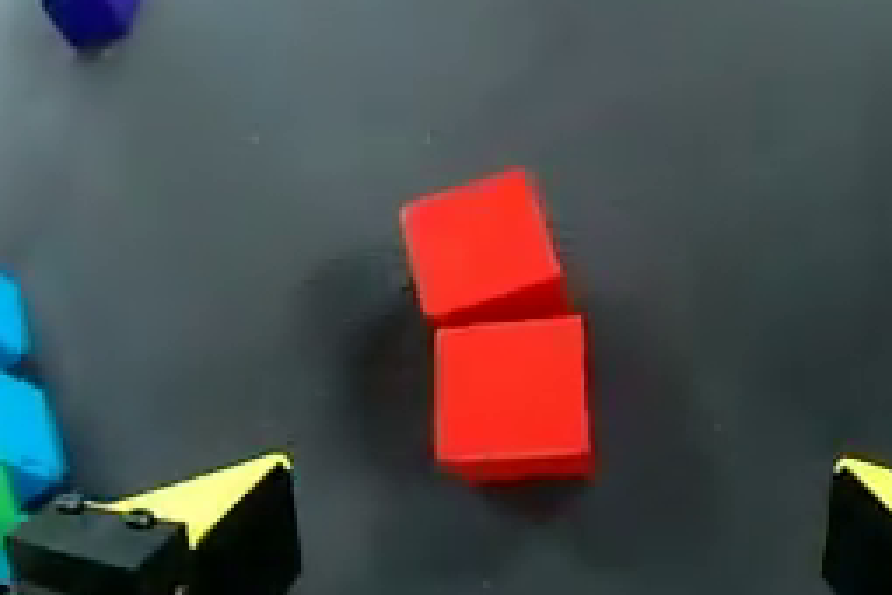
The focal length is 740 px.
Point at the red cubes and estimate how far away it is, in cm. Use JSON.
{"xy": [494, 341], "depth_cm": 15.5}
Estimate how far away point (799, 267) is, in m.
0.192
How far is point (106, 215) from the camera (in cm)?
21.5
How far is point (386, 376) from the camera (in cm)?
18.4
